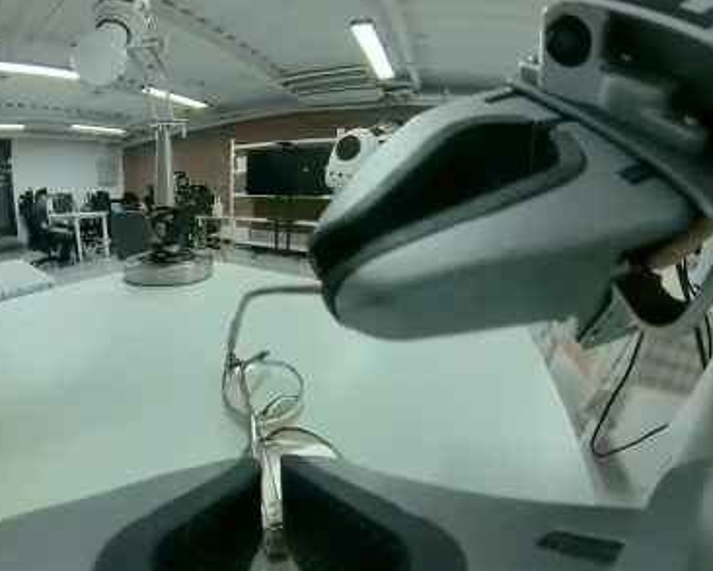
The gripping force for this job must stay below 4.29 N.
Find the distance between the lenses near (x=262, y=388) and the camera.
Around 0.185 meters.
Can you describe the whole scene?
A pair of glasses is held above a white tabletop by a gripper at the bottom of the view and another grey gripper at the upper right. Behind the table is a room with ceiling lights, shelving, a large dark screen, and desks. A person is seated at the far left.
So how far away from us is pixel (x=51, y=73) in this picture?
Around 1.642 meters.
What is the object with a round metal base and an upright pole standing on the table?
It is a desk lamp.
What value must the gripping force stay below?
It must stay below 4.29 N.
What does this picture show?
Two gripper devices are holding a pair of thin-framed eyeglasses over a white table in a large indoor workspace.
